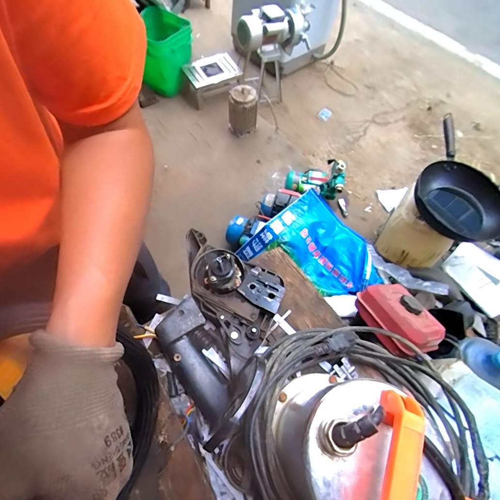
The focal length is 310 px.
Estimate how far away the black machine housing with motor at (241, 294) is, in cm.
46.2
